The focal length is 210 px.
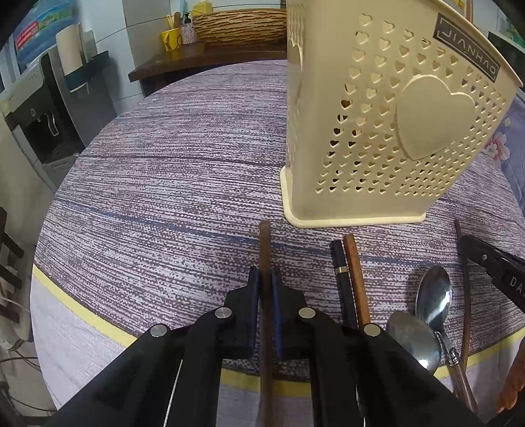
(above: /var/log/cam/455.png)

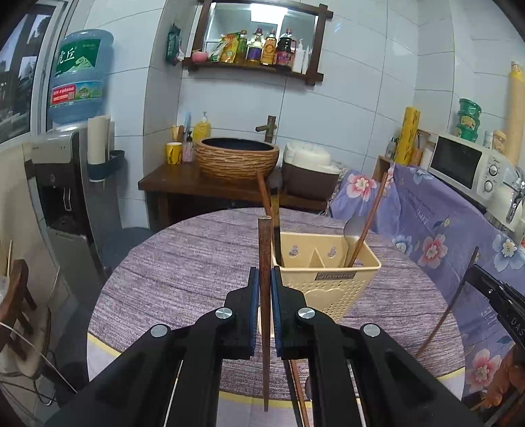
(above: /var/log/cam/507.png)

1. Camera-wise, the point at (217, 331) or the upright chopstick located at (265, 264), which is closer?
point at (217, 331)
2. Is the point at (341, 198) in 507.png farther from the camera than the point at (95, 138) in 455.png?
Yes
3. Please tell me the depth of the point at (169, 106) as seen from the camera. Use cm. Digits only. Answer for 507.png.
91.1
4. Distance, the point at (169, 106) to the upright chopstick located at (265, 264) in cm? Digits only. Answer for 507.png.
110.0
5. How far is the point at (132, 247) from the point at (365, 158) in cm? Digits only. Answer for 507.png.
138.7
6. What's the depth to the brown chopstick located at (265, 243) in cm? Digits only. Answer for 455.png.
13.7
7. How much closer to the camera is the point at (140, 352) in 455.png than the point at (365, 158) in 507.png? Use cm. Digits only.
116.1
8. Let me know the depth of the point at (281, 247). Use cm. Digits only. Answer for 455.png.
13.9
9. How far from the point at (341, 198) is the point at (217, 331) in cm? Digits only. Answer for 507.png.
83.4
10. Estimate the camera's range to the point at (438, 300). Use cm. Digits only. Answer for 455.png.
9.4
